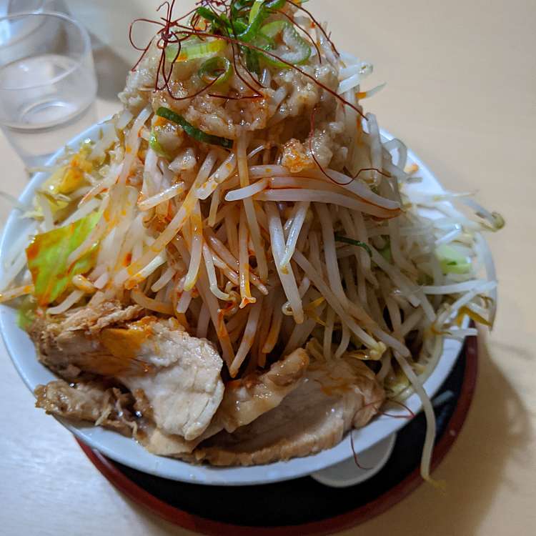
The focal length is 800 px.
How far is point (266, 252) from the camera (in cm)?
31.9
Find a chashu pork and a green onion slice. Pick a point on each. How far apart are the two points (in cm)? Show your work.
Chashu pork: at (301, 417), depth ≈ 33.2 cm
Green onion slice: at (194, 129), depth ≈ 30.3 cm
Offset across the image ≈ 12.2 cm
Depth offset = 33.2 - 30.3 = 2.9 cm
Total distance = sqrt(offset across the image^2 + depth offset^2) = sqrt(12.2^2 + 2.9^2) = 12.5 cm
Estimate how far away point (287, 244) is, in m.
0.312
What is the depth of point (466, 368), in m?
0.397
